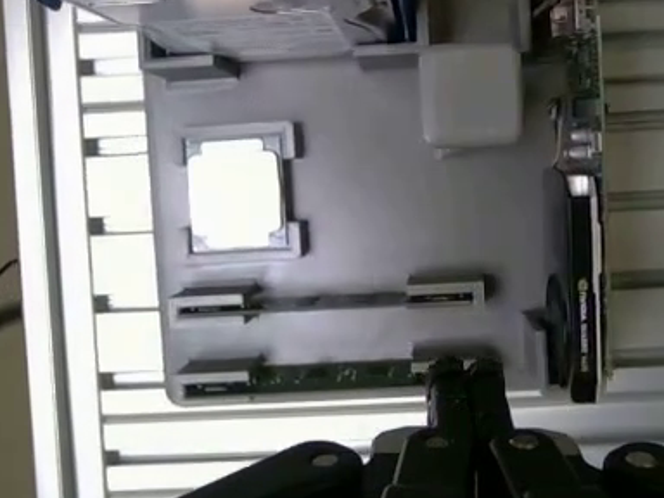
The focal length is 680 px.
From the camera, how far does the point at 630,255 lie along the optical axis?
0.320 m

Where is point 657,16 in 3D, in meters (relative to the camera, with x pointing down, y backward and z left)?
(-0.112, -0.306, -0.157)

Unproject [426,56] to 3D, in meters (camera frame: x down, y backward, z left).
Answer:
(-0.054, -0.187, -0.026)

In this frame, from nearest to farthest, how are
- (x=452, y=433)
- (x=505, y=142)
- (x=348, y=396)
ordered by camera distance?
(x=452, y=433) → (x=505, y=142) → (x=348, y=396)

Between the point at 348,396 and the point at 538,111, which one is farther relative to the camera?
the point at 348,396

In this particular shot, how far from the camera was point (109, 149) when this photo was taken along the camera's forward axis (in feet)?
1.161

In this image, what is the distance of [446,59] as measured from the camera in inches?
7.27

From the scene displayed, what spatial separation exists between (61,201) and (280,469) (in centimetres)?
29.2

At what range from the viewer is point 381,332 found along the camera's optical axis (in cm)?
33.5

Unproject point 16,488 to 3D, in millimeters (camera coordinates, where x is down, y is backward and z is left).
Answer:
(420, -1303, 552)

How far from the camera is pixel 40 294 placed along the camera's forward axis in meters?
0.364

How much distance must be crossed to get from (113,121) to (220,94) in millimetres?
59

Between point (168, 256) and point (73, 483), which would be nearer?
point (168, 256)

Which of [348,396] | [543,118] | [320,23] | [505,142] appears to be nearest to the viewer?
[505,142]

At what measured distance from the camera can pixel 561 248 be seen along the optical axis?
25.9 centimetres

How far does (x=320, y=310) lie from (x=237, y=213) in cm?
6.0

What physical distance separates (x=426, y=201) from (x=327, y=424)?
0.403 ft

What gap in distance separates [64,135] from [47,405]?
0.137 metres

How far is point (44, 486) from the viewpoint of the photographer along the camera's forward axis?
14.78 inches

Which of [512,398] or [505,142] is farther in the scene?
[512,398]

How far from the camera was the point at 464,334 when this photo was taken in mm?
329

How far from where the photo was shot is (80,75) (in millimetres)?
353

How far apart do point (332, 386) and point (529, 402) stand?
3.87 inches
